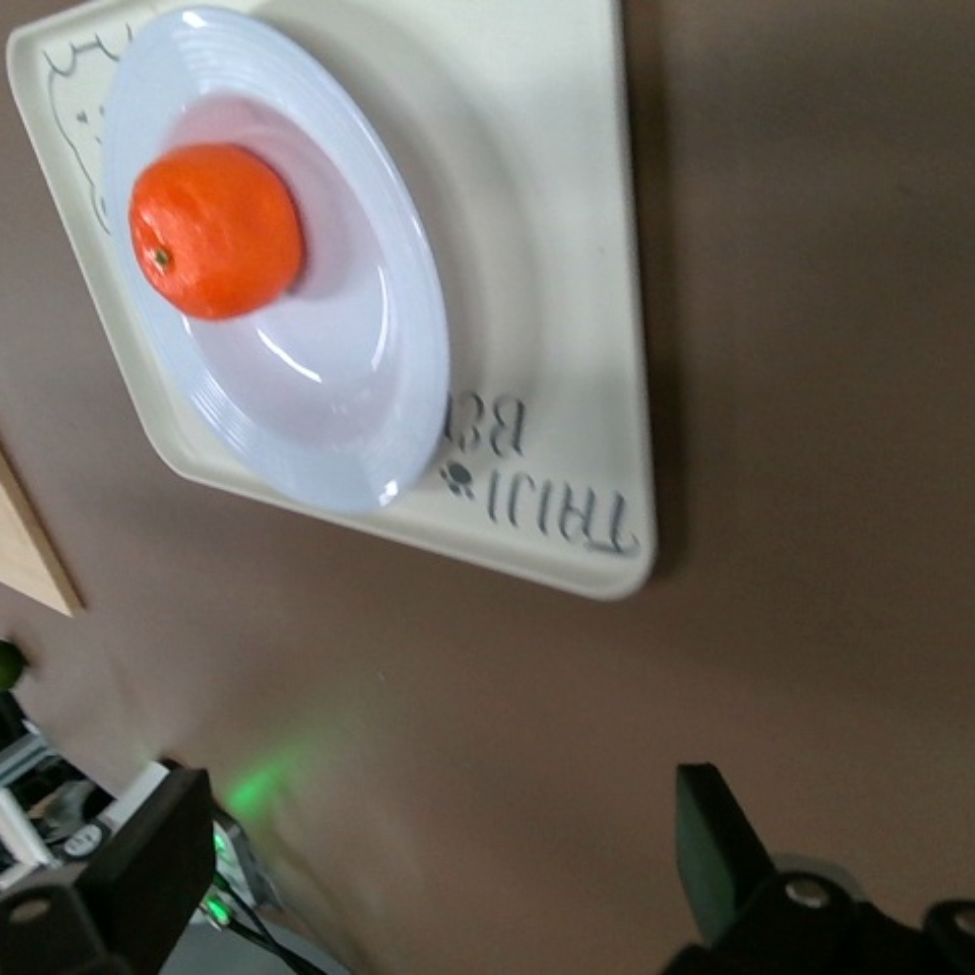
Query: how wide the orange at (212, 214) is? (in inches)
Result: Approximately 2.8 in.
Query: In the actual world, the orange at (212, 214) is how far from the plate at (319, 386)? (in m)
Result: Approximately 0.109 m.
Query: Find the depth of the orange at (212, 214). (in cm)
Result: Approximately 31.8 cm.
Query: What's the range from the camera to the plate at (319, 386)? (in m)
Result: Approximately 0.406 m.
